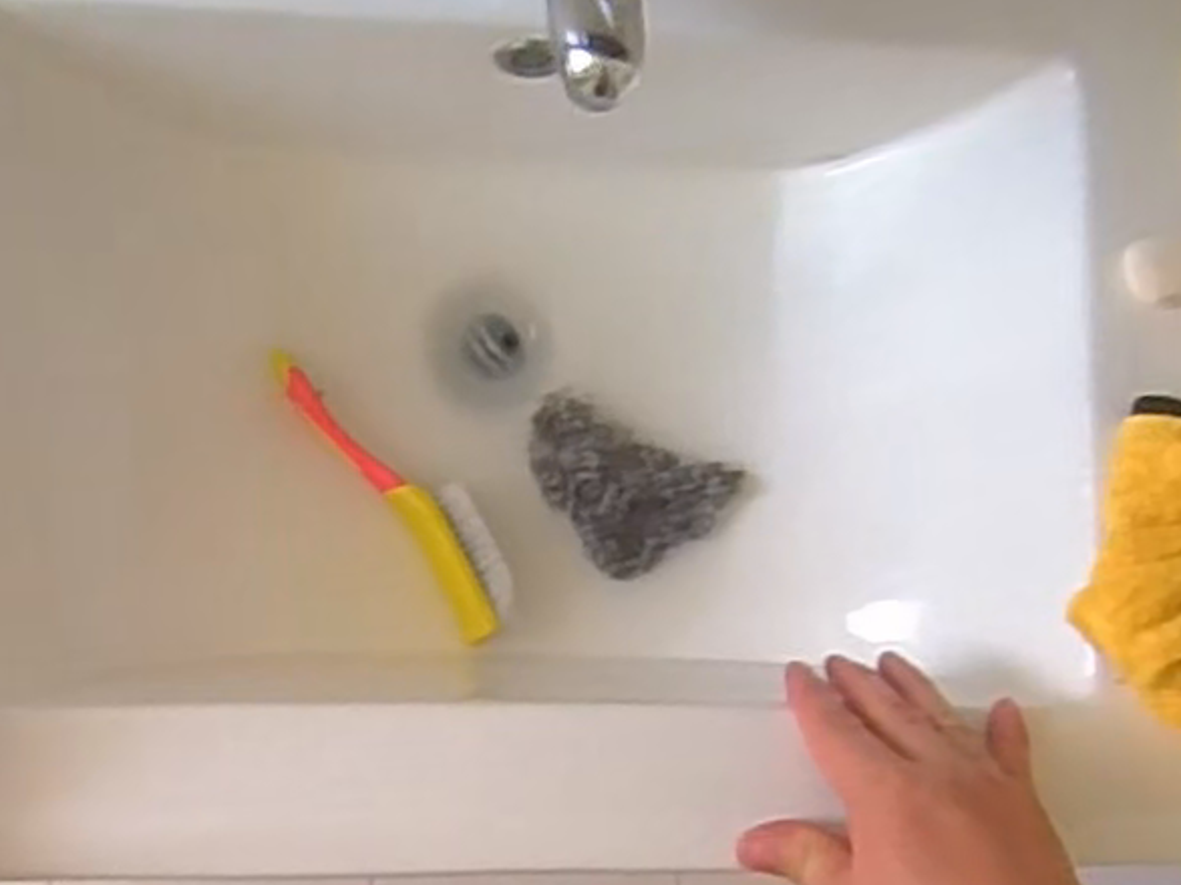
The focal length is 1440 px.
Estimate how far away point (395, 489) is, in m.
0.682
